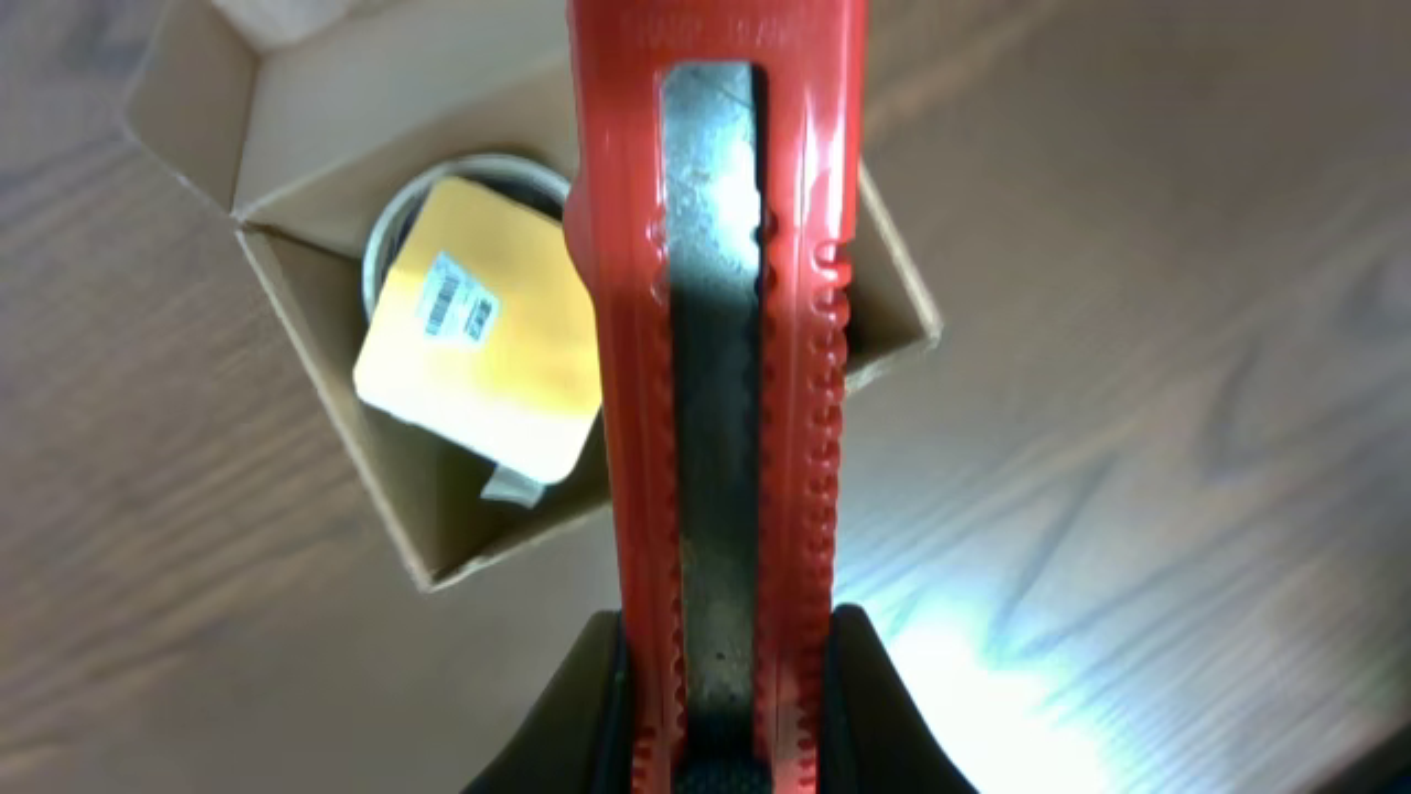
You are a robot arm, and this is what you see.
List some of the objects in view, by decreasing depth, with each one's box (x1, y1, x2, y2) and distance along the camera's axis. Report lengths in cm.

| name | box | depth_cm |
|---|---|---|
| open cardboard box | [126, 0, 941, 591] | 25.6 |
| tape roll | [362, 152, 571, 318] | 25.2 |
| yellow sticky note pad | [353, 179, 602, 483] | 22.8 |

